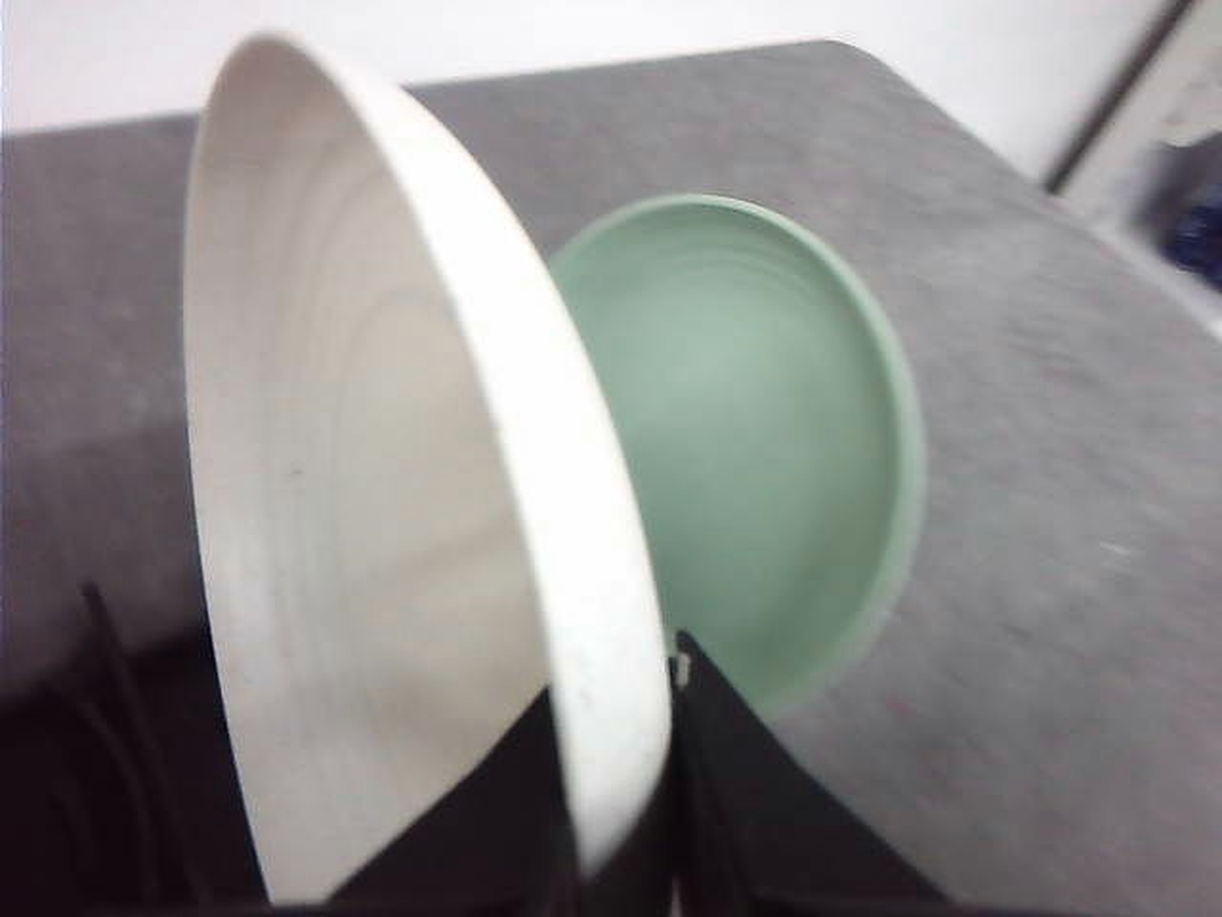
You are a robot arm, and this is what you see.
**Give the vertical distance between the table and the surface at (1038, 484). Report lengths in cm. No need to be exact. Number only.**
0

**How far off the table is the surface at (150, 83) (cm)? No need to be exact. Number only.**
2

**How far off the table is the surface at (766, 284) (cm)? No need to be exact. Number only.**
16

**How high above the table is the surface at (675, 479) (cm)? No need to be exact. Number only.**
8

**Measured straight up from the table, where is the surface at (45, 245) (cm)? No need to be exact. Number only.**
0

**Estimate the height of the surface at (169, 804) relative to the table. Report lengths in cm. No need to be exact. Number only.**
2

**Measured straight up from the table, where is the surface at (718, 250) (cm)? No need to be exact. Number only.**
16

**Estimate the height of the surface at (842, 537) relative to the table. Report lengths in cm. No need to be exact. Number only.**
12

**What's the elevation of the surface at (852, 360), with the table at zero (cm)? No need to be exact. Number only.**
17

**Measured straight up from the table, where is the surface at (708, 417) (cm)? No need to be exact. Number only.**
11

